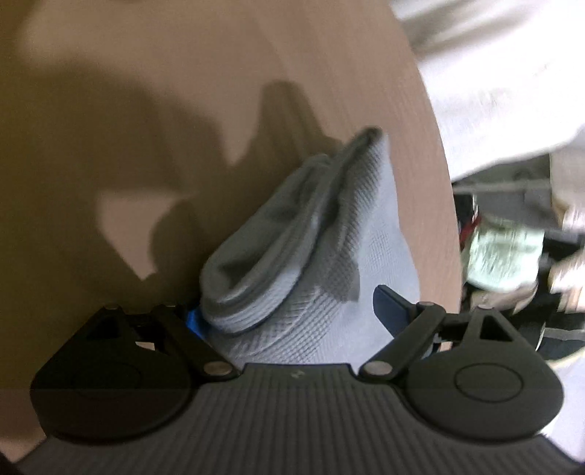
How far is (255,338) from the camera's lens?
0.355ft

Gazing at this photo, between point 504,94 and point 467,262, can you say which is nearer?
point 504,94

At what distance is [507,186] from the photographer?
863mm

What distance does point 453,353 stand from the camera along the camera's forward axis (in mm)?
61

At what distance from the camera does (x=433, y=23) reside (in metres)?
0.510

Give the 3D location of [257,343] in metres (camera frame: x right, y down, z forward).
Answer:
(-0.017, 0.049, 0.108)

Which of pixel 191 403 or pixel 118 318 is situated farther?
pixel 118 318

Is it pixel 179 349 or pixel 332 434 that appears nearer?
pixel 332 434

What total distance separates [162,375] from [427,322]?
0.274 ft

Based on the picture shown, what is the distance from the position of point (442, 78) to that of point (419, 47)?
10.7cm

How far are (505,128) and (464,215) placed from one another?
0.493m

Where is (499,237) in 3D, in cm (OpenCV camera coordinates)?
(94.5, 3.8, 100.5)

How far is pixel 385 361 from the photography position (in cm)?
6.5

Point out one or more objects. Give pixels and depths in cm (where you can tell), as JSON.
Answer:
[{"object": "floor", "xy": [518, 204], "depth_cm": 82.0}, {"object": "light grey ribbed garment", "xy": [311, 255]}, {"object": "light wooden table", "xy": [182, 109]}]

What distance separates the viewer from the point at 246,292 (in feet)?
0.355

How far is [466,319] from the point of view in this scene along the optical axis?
0.079 metres

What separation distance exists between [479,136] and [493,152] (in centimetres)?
8.6

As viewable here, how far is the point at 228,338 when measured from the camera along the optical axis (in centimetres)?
10.9
